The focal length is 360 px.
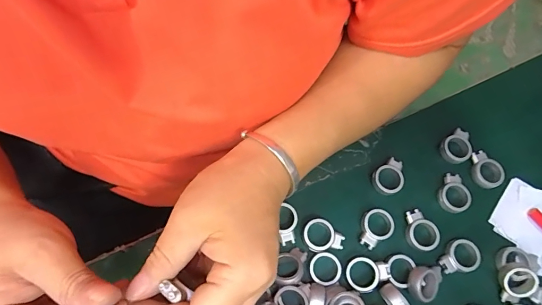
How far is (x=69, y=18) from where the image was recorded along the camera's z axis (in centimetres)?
17.3

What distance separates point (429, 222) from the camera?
301 mm

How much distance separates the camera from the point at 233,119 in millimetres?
229

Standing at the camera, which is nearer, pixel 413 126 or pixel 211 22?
pixel 211 22

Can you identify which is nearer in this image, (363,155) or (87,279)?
(87,279)

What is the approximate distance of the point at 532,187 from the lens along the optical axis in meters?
0.32

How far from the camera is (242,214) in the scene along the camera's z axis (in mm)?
192

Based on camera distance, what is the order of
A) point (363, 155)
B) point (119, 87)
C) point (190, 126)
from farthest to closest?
1. point (363, 155)
2. point (190, 126)
3. point (119, 87)

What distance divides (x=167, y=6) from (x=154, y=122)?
7.7 centimetres

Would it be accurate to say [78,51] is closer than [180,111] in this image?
Yes

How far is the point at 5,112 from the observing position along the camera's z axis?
214 mm

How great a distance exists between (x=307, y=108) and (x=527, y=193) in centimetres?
23.1

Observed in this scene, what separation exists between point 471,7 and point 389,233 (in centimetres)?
17.7

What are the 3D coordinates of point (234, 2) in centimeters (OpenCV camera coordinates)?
(-1.8, -7.1, 17.0)

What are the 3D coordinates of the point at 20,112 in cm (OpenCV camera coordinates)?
(-15.1, -2.4, 21.5)

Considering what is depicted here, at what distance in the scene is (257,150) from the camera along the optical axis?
21.8 centimetres

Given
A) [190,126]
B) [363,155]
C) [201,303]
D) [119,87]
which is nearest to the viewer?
[201,303]

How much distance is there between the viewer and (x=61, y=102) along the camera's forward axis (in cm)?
21.0

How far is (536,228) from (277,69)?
27.3cm

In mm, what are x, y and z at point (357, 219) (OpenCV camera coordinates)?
(75, 58, 309)

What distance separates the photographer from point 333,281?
28.0 cm

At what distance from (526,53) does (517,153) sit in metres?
1.31

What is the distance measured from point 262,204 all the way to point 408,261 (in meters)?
0.16
